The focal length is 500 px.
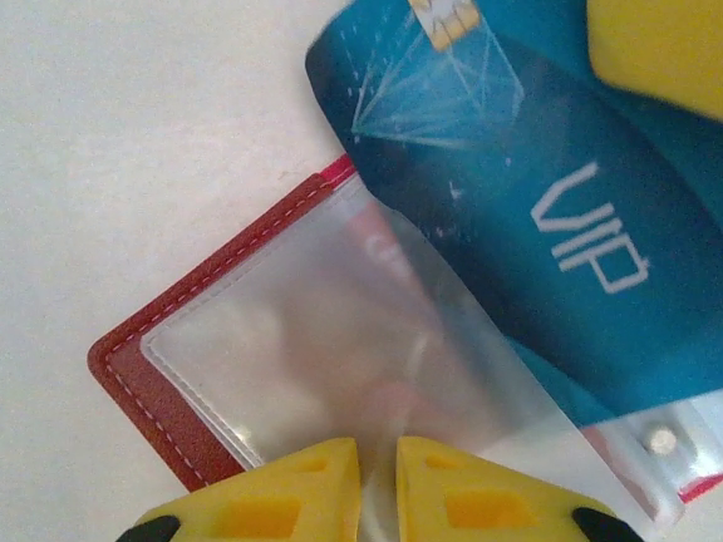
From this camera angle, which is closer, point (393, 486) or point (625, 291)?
point (625, 291)

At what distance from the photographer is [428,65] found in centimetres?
7.9

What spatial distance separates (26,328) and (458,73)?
0.096 meters

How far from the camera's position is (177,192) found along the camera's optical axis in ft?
0.329

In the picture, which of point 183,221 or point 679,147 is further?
point 183,221

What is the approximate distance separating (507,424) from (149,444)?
0.072m

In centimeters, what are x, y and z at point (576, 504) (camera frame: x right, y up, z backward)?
(2.8, -3.1, -6.3)

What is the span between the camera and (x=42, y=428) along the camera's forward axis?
0.332ft

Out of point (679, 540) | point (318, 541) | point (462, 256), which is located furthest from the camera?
point (679, 540)

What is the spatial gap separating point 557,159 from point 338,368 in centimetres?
5.3

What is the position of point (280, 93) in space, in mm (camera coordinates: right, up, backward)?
(-16, 36, -100)

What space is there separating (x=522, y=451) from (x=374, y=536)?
1.35 inches

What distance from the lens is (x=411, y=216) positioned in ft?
0.286

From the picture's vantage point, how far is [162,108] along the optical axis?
9.9 centimetres

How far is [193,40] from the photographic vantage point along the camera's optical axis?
0.325ft

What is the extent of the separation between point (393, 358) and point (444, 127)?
0.043 m

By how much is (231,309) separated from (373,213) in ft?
0.108

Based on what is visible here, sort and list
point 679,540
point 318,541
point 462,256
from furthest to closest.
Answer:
point 679,540
point 462,256
point 318,541

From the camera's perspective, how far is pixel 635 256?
0.075 meters

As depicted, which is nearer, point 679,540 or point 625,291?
point 625,291

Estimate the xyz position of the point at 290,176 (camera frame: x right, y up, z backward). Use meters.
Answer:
(-0.014, 0.019, -0.101)

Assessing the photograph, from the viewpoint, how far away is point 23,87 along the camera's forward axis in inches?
3.86

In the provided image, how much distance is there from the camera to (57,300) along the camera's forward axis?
0.328 feet
